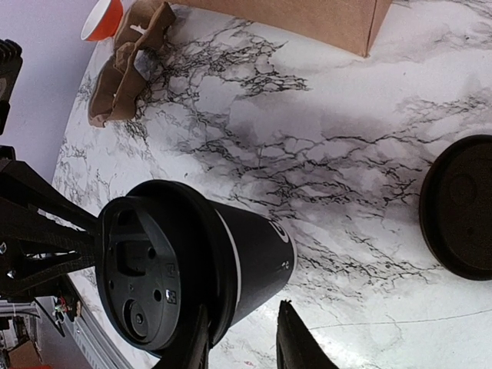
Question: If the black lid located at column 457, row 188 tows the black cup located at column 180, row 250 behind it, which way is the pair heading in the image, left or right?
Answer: right

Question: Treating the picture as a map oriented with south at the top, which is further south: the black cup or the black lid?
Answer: the black lid

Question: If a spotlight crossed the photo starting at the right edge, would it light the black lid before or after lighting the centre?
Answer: before

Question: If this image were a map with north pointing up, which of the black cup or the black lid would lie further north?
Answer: the black lid

